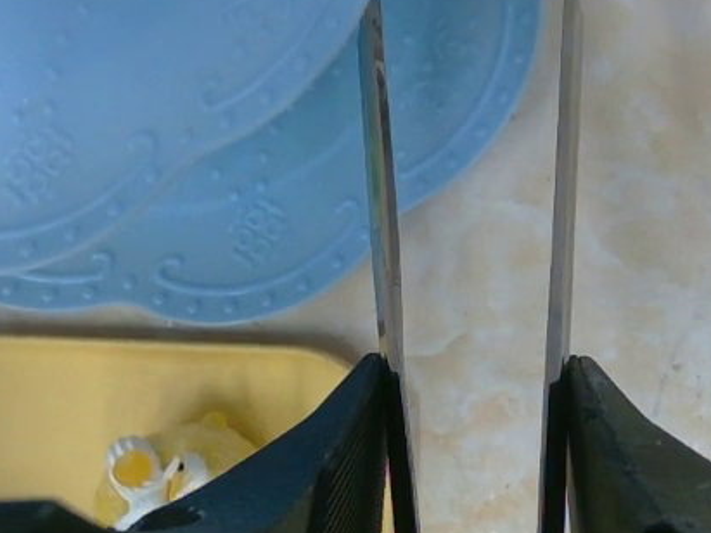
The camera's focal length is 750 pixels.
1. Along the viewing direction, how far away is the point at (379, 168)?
I'd estimate 24.4 cm.
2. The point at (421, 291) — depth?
The depth is 25.7 cm.
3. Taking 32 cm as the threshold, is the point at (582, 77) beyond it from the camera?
no
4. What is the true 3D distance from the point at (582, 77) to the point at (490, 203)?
Best guess: 5.1 cm.
